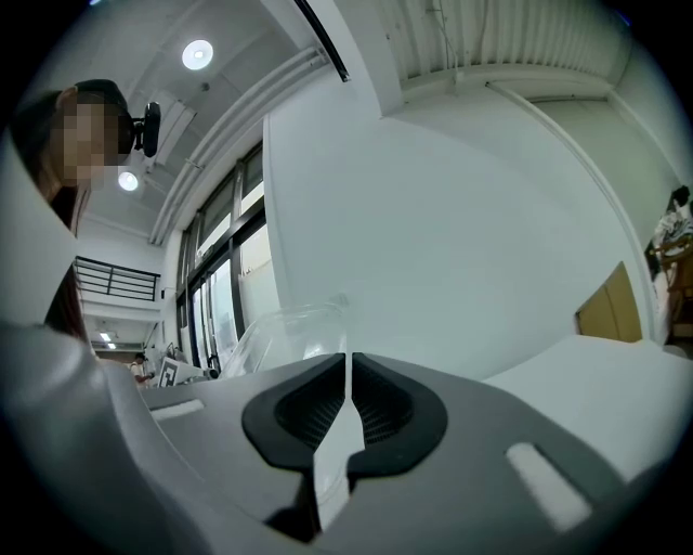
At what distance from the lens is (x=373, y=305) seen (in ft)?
2.473

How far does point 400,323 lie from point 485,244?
535mm

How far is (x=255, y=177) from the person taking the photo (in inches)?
90.20

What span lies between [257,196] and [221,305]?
1.534 metres

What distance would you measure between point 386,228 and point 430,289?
1.215ft

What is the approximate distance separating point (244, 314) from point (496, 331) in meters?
2.052

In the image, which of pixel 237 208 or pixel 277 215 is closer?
pixel 277 215

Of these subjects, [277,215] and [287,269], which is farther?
[277,215]

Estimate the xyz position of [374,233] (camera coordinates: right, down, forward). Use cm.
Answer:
(13.5, -20.7, 82.0)

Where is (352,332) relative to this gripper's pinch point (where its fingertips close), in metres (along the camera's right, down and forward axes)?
(0.029, 0.231, 0.660)

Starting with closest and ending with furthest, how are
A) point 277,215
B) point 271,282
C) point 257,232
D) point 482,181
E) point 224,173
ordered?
1. point 482,181
2. point 277,215
3. point 271,282
4. point 257,232
5. point 224,173

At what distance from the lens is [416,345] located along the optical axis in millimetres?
642

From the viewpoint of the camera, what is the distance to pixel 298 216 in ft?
3.446

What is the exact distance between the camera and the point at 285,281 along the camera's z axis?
3.198ft

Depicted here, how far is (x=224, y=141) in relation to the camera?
2211 millimetres

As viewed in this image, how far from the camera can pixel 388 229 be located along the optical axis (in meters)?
0.795

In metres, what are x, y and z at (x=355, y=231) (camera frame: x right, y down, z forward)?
(0.042, -0.228, 0.862)

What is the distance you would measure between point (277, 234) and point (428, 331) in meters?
1.090

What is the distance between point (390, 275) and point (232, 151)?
390.3cm

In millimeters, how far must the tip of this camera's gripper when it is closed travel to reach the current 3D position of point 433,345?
678

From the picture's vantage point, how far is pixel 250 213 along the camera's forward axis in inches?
68.32

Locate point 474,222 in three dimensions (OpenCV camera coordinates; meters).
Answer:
(0.598, -0.240, 0.638)

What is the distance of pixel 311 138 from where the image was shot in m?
1.226

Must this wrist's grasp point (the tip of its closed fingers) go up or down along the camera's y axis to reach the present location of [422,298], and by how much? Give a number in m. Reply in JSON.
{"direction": "down", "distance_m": 0.056}

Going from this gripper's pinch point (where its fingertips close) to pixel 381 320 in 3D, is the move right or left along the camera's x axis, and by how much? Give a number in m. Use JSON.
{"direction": "right", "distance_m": 0.162}

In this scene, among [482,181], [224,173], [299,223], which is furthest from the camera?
[224,173]

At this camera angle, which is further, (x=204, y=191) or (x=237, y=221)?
(x=204, y=191)
